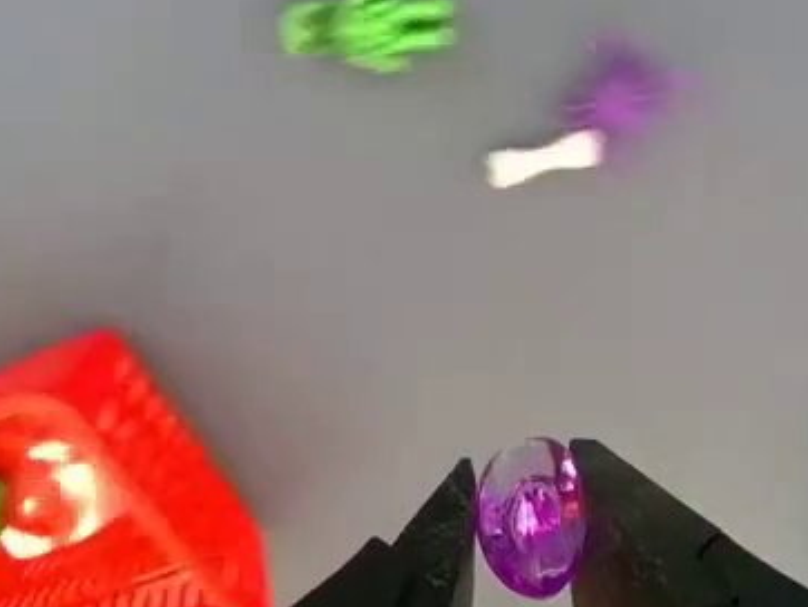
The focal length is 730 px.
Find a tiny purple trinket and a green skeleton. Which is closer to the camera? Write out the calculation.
Tiny purple trinket: at (530, 489), depth: about 9.6 cm
Green skeleton: at (376, 25), depth: about 15.5 cm
Comparison: 9.6 < 15.5
Answer: tiny purple trinket
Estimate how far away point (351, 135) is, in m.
0.178
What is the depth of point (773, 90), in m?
0.177
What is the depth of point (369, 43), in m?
0.157
